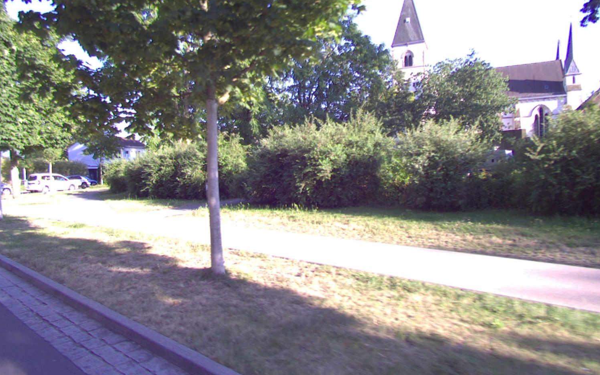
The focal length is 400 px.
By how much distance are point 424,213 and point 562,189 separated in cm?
326

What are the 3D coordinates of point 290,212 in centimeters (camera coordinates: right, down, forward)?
(-28, 72, 1176)

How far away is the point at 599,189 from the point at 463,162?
2490 millimetres

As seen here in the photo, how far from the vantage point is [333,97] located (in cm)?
4476

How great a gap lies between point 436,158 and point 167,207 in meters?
10.1

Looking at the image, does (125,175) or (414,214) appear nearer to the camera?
(414,214)

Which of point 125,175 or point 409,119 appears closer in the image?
point 125,175

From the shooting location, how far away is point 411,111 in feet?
158

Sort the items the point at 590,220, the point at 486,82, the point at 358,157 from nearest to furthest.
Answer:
1. the point at 590,220
2. the point at 358,157
3. the point at 486,82

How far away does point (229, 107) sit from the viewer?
5.26 metres

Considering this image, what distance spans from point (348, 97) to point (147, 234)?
39977 mm

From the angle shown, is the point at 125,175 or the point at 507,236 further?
the point at 125,175

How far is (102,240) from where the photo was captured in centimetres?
863

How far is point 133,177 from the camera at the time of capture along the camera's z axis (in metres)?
19.6

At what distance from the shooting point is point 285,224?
9.92 metres

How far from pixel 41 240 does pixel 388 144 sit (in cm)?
902

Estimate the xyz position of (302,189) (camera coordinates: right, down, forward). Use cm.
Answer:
(7, 6, 1130)

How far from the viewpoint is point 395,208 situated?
11.0m

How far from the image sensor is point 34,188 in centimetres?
3566

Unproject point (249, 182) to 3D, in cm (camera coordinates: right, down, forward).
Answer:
(-173, -18, 1357)

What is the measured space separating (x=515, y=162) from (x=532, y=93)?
7810cm

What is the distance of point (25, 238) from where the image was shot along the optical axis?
9.44m

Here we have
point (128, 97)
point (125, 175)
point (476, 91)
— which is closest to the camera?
point (128, 97)
